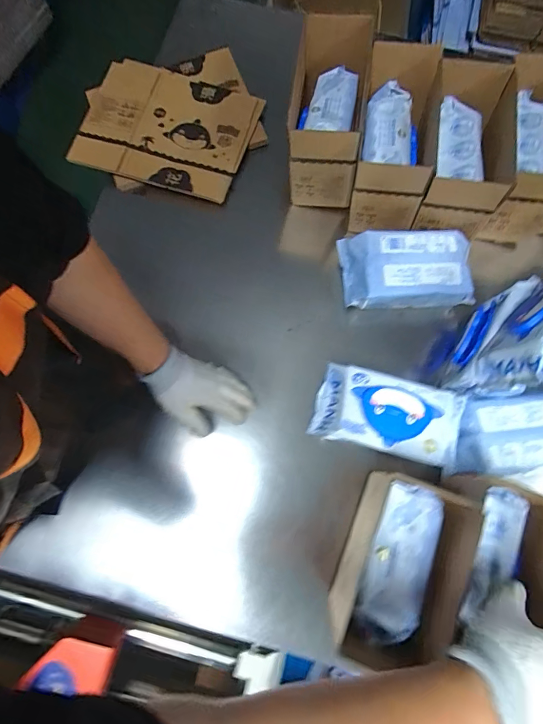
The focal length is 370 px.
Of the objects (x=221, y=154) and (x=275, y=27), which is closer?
(x=221, y=154)

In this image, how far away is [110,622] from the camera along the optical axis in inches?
21.02

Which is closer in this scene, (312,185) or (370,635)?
(370,635)

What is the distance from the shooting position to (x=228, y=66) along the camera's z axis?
686mm

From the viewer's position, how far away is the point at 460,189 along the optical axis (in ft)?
1.609

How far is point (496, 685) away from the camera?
272mm

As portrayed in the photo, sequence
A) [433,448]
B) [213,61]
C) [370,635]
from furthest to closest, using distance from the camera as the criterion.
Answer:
[213,61]
[433,448]
[370,635]

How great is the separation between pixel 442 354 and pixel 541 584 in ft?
1.209

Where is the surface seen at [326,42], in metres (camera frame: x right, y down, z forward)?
(0.081, -0.469, 0.543)

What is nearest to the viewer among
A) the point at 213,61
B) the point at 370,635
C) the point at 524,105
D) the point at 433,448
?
the point at 370,635

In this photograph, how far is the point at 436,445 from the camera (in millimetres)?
508

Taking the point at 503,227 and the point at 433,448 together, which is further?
the point at 503,227

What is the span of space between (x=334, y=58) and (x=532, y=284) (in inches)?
17.48

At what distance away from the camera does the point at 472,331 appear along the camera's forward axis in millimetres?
537

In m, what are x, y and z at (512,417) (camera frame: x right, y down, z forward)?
(0.334, 0.077, 0.513)

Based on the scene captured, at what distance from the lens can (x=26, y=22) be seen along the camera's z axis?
4.224ft

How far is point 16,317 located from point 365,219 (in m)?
0.509

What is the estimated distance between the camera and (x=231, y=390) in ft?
1.784

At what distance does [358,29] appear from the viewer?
1.633 feet

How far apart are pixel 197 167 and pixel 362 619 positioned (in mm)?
698

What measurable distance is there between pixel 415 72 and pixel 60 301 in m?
0.577

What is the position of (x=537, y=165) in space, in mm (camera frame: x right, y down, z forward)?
(388, -286, 538)

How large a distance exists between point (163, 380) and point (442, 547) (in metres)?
0.396
